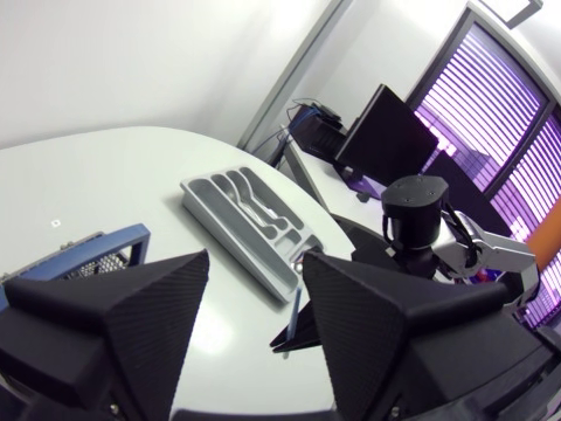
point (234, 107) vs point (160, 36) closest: Point (160, 36).
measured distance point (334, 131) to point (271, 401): 1310 mm.
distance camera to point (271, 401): 369 mm.
